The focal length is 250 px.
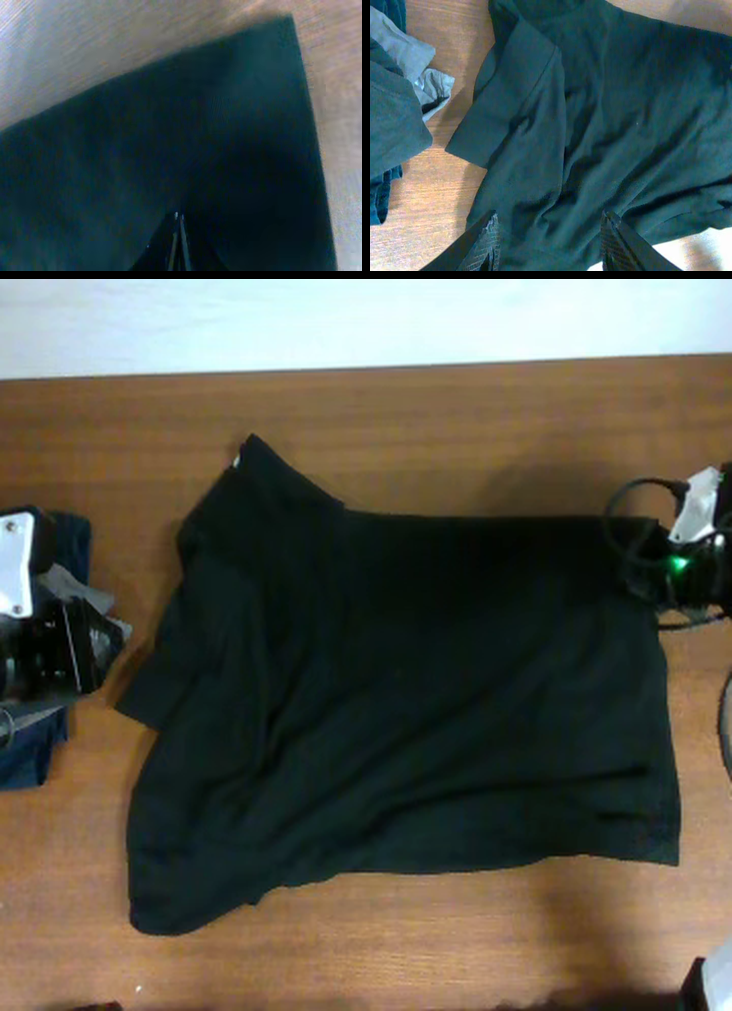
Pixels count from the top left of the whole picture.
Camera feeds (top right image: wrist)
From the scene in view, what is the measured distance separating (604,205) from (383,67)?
13.04 inches

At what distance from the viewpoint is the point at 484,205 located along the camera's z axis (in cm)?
31.9

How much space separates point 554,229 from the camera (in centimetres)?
34.6

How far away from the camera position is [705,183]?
45.5 cm

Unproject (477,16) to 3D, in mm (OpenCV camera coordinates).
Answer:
(-101, -164, 335)

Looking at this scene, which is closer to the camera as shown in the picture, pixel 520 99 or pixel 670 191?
pixel 520 99

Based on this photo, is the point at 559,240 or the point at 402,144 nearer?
the point at 402,144

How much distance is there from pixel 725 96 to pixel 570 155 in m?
0.367

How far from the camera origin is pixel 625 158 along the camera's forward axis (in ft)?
1.296

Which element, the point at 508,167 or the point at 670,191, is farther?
the point at 670,191

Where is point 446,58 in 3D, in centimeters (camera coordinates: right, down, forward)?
(-13.6, -10.1, 31.9)

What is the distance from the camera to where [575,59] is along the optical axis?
0.372 metres

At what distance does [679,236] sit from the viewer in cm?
42.5

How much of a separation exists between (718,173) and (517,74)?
16.71 inches

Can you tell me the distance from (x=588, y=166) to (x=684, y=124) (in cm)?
21.4

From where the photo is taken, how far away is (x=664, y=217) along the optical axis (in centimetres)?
40.7

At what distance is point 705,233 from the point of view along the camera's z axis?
18.10 inches
